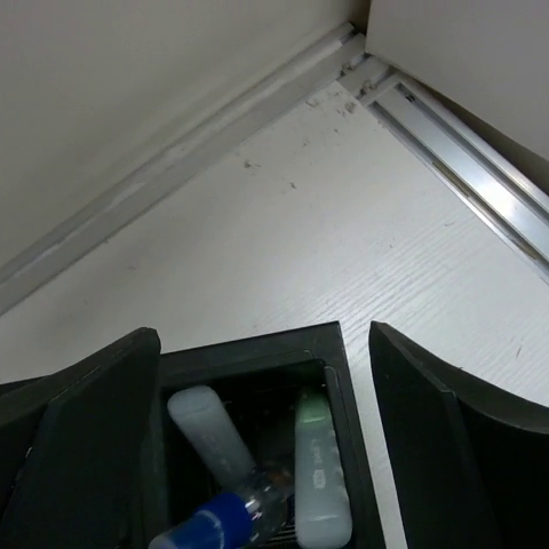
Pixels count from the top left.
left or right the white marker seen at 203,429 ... left
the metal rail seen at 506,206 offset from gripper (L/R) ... 18.7cm to the right
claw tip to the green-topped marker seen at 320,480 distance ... 8.2cm
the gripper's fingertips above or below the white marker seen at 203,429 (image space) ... above
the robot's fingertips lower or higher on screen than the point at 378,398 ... higher
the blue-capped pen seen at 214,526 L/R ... left
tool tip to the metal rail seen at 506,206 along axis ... 19.1cm
